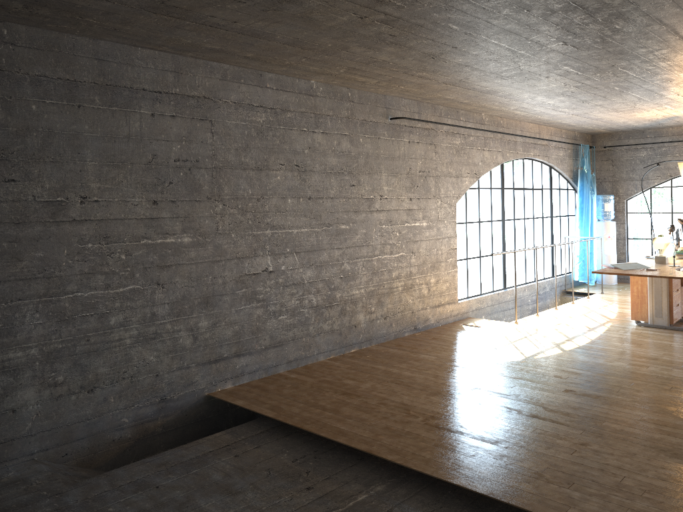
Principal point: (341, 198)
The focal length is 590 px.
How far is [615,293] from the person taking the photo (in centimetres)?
871

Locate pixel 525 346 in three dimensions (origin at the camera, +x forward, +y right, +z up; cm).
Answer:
(567, 177, -142)

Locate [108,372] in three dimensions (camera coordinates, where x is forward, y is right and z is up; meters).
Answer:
(3.87, -1.53, -1.14)

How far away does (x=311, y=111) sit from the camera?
17.3 feet

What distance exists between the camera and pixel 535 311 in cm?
844

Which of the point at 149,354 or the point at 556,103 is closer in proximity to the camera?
the point at 149,354

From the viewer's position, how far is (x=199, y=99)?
14.5 feet

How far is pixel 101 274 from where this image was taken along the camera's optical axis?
3.84m

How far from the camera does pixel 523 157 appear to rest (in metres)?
8.28

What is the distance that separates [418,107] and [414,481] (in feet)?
13.7

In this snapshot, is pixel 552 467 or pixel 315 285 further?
pixel 315 285

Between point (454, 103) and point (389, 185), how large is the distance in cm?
136

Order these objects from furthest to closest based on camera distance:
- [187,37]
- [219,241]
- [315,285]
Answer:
[315,285] > [219,241] > [187,37]

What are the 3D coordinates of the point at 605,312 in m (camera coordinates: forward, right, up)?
(7.30, 3.27, -1.41)

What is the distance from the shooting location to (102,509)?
290 centimetres

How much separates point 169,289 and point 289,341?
1.27 metres

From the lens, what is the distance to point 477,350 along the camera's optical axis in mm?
5551

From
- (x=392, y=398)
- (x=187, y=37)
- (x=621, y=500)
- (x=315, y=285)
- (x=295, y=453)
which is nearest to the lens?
(x=621, y=500)

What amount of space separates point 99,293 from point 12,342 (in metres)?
0.57

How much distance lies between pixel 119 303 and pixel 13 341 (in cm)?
67

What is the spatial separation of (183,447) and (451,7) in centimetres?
309

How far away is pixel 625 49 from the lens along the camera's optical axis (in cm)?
438

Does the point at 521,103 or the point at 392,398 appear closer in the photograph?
the point at 392,398
